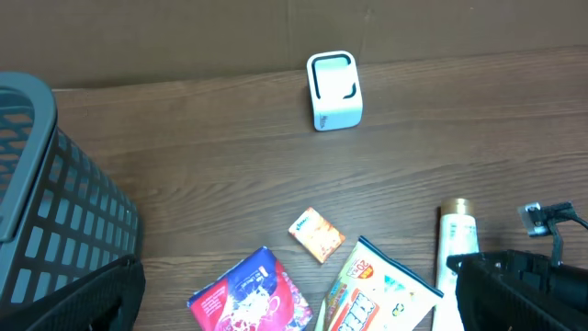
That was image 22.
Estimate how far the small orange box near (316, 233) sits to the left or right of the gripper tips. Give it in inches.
Right 1.3 in
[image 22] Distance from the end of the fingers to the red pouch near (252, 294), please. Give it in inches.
13.3 in
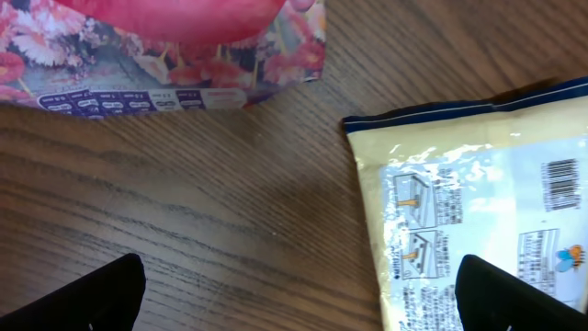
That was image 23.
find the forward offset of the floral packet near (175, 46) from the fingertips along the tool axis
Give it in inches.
1.5 in
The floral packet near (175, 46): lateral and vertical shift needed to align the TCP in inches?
Left 1.6 in, up 2.5 in
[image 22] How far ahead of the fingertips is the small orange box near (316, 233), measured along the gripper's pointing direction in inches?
11.9 in
